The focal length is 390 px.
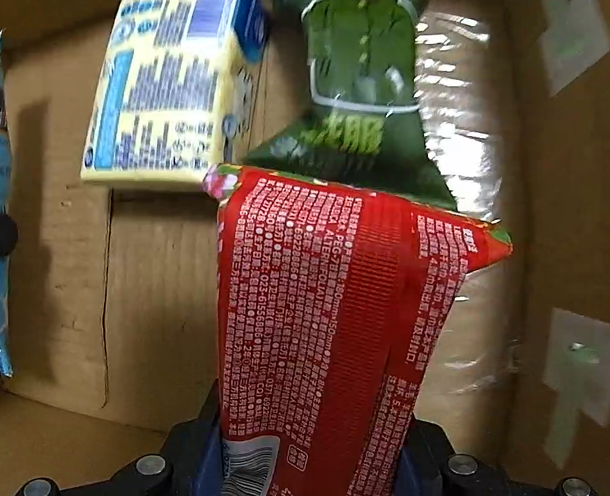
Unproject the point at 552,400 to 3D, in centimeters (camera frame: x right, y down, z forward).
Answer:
(9.0, 5.3, 11.4)

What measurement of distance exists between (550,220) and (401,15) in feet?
0.299

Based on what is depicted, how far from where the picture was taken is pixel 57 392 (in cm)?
17.7

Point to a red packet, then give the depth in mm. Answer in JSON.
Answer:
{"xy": [340, 341], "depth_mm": 77}

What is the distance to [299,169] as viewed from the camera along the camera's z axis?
122mm

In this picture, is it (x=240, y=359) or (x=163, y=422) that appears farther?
(x=163, y=422)

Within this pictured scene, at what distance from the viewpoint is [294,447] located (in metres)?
0.085

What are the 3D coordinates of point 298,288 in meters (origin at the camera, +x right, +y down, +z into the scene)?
(-0.001, 0.008, 0.076)

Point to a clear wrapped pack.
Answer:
[468,123]

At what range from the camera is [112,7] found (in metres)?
0.172

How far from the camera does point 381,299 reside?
7.4 centimetres

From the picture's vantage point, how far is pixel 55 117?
0.179 meters

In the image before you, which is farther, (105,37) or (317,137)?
(105,37)

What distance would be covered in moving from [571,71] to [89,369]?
9.80 inches

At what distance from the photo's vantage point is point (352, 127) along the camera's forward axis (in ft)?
0.364

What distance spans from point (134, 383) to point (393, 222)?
15.4 centimetres

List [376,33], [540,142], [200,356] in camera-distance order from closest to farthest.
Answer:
[376,33] < [540,142] < [200,356]

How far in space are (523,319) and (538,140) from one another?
74 mm

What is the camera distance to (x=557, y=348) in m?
0.116
